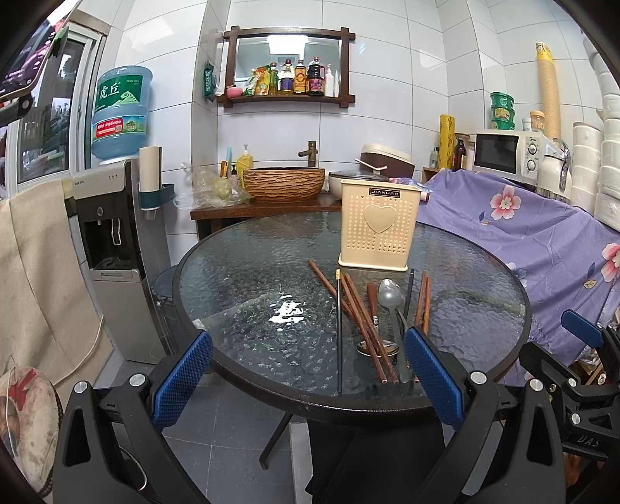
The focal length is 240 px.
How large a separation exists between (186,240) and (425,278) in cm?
99.6

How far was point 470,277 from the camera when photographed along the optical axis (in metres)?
0.405

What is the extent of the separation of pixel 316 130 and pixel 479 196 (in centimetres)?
94.2

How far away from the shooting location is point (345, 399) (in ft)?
0.617

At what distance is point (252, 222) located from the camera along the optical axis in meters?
0.718

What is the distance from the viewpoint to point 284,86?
1019 mm

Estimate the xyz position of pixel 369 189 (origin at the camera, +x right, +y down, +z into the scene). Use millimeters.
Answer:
(99, -119, 377)

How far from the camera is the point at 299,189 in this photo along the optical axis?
95.7 centimetres

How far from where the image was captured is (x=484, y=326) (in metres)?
0.270

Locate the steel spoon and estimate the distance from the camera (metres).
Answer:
(391, 297), 0.320 metres

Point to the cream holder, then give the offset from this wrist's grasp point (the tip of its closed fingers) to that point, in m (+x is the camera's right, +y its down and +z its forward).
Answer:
(378, 229), offset (0.121, -0.090, 0.272)

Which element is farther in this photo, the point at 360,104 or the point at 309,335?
the point at 360,104

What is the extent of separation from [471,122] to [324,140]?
933 mm

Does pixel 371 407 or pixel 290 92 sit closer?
pixel 371 407

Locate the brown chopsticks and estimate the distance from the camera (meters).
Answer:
(349, 310), 0.309 meters

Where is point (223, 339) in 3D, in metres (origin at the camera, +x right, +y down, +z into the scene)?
(-0.103, 0.093, 0.260)

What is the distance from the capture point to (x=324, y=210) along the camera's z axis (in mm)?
947

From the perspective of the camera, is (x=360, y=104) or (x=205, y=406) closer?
(x=205, y=406)

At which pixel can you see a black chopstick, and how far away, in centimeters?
[339,330], 27.9 centimeters

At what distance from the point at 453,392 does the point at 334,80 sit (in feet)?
4.795

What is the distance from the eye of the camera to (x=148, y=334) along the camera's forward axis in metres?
0.851

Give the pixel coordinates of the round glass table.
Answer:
(240,264)
